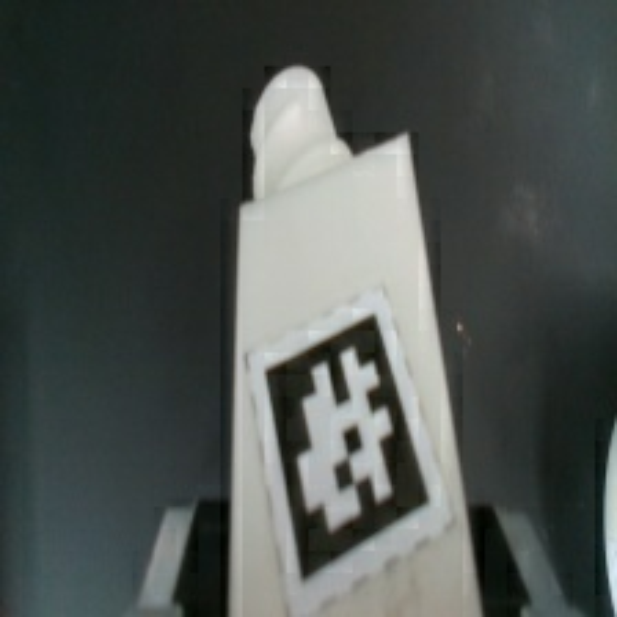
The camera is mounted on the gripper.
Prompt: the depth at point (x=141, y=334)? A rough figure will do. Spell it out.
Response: Seventeen centimetres.

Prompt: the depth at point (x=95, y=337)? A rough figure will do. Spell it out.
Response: Seventeen centimetres.

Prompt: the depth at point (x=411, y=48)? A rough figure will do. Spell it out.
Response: Eighteen centimetres.

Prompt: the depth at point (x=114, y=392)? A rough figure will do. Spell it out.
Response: Seventeen centimetres.

